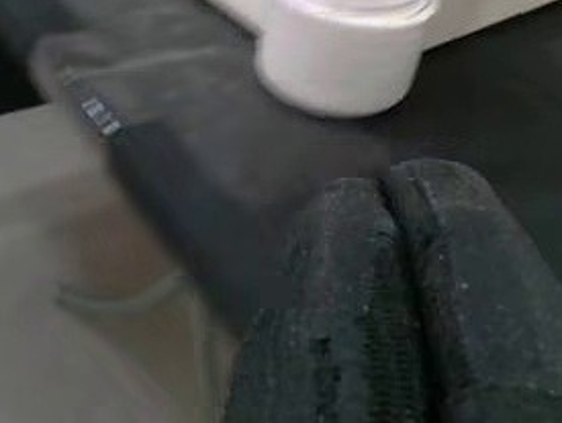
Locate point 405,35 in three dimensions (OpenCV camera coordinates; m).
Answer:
(0.039, -0.053, 0.247)

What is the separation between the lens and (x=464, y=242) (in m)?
0.074

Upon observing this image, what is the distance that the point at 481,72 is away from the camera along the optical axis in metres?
0.293

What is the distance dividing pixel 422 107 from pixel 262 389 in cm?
21.8

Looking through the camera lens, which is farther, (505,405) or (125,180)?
(125,180)

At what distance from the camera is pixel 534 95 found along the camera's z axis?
11.27 inches

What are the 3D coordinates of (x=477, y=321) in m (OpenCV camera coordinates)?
(0.016, 0.009, 0.066)

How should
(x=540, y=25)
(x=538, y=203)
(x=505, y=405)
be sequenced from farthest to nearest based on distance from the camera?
(x=540, y=25)
(x=538, y=203)
(x=505, y=405)

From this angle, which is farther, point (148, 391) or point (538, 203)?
point (148, 391)

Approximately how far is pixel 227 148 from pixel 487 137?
0.275 feet

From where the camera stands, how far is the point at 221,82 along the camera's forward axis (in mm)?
272

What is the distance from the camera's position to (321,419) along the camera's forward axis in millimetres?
61

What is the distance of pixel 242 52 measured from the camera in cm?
28.7

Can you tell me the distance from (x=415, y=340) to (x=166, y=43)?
236 millimetres

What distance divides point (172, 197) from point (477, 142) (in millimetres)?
99

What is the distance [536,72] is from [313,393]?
261mm

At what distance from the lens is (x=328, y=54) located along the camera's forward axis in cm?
24.8

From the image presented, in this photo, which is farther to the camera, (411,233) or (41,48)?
(41,48)

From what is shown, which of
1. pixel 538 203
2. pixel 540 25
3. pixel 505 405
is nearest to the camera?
pixel 505 405

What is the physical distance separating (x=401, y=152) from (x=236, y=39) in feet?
0.262

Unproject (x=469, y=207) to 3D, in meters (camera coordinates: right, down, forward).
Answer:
(0.019, 0.000, 0.080)

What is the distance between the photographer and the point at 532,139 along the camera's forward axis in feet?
0.868

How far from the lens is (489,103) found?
278 mm
